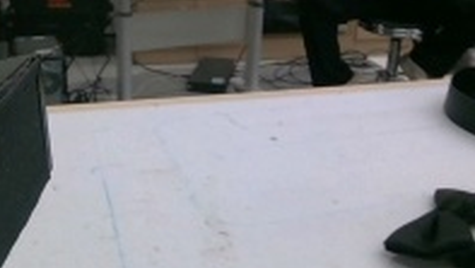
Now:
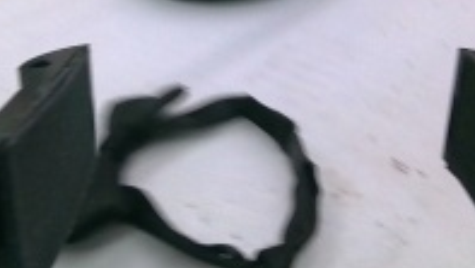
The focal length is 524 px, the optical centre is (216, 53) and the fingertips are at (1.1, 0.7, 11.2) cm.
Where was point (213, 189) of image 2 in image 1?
out of view
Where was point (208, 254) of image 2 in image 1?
out of view
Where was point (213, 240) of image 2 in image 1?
out of view
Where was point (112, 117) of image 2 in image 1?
[436, 196]
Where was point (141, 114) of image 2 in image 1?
[468, 200]
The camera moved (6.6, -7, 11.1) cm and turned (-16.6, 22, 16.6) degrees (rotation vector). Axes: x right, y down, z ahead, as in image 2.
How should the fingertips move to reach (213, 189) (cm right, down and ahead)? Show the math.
In image 1: out of view, so can't triangulate
Depth by eye ≈ 23.1 cm
Right of the camera = (x - centre x) × depth / focal length = (213 - 216) × 23.1 / 524 = -0.1 cm
Down from the camera = (y - centre y) × depth / focal length = (189 - 53) × 23.1 / 524 = 6.0 cm
Offset = (right, down, depth) - fingertips = (-0.1, 6.0, 23.1) - (1.1, 0.7, 11.2) = (-1.2, 5.3, 11.9) cm
Would closing now pinch that exact spot? no
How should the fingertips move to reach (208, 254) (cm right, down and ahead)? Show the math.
In image 1: out of view, so can't triangulate
Depth by eye ≈ 19.5 cm
Right of the camera = (x - centre x) × depth / focal length = (208 - 216) × 19.5 / 524 = -0.3 cm
Down from the camera = (y - centre y) × depth / focal length = (254 - 53) × 19.5 / 524 = 7.5 cm
Offset = (right, down, depth) - fingertips = (-0.3, 7.5, 19.5) - (1.1, 0.7, 11.2) = (-1.4, 6.8, 8.3) cm
Would closing now pinch that exact spot? no
